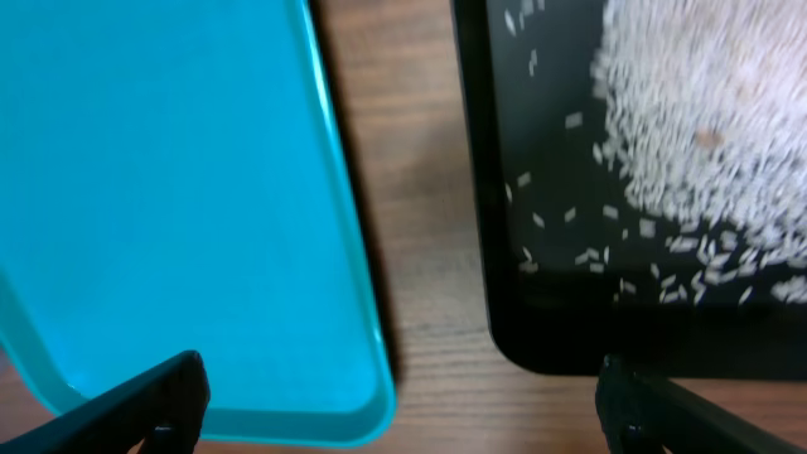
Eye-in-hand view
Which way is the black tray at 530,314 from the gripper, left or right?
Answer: right
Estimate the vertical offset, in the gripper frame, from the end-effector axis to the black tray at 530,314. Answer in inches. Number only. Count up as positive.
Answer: -2.2
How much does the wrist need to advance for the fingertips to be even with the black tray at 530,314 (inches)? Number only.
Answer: 3.8
